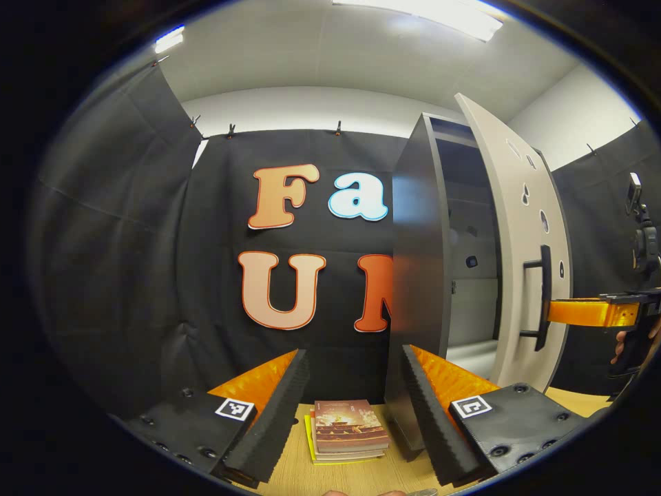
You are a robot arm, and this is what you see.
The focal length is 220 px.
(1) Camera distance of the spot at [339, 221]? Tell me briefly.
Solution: The spot at [339, 221] lies at roughly 0.760 m from the camera.
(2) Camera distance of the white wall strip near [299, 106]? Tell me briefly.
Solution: The white wall strip near [299, 106] lies at roughly 1.498 m from the camera.
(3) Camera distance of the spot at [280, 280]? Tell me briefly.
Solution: The spot at [280, 280] lies at roughly 0.715 m from the camera.
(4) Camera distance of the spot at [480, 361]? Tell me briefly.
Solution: The spot at [480, 361] lies at roughly 0.362 m from the camera.
